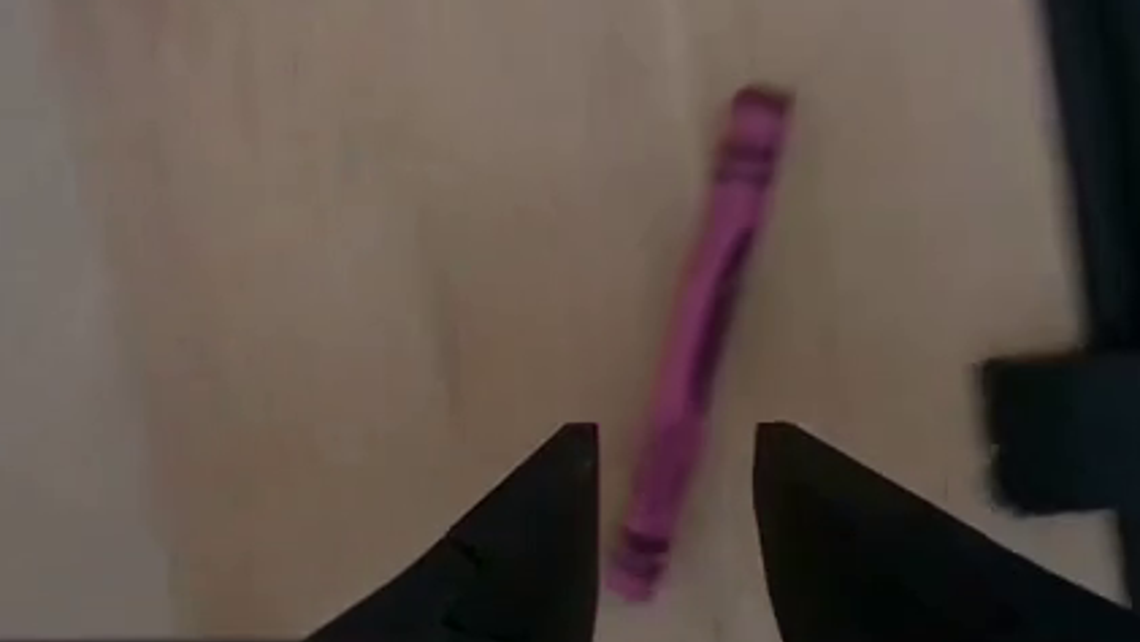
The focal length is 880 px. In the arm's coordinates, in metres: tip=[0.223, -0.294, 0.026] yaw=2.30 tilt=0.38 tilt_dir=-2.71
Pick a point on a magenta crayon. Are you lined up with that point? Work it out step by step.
Magenta crayon: at (697, 331)
Where the gripper would land: (650, 435)
Offset right in the image: about 0.007 m
Offset up in the image: about 0.017 m
Image right, in the arm's axes = (cos(yaw), sin(yaw)) = (cos(2.30), sin(2.30)) = (-0.666, 0.746)
Image up, in the arm's axes = (-sin(yaw), cos(yaw)) = (-0.746, -0.666)
Move = offset right * image right + offset up * image up = 0.007 * (-0.666, 0.746) + 0.017 * (-0.746, -0.666) = (-0.017, -0.006) m
Goal = tip + move = (0.223, -0.294) + (-0.017, -0.006) = (0.206, -0.300) m
Length of the move = sqrt((-0.017)^2 + (-0.006)^2) = 0.018 m
Lined up (within 0.02 m)? 0.018 < 0.02, so yes
